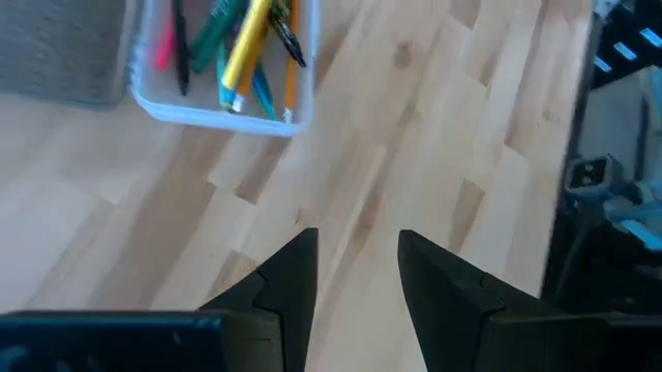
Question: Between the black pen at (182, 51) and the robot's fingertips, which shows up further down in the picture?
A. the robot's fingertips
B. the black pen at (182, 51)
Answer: A

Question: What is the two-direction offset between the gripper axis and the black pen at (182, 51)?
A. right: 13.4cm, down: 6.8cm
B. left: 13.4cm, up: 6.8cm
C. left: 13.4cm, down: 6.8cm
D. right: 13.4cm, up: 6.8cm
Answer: B

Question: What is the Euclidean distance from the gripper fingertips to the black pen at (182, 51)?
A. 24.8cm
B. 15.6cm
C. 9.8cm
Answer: A

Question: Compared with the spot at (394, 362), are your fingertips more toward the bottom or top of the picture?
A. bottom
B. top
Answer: B

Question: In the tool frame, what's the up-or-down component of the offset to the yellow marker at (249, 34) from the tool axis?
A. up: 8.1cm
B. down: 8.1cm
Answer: A

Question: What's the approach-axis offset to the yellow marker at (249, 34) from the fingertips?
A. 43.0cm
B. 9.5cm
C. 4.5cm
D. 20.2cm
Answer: D

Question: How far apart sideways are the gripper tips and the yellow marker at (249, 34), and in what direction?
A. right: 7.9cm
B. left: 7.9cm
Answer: B

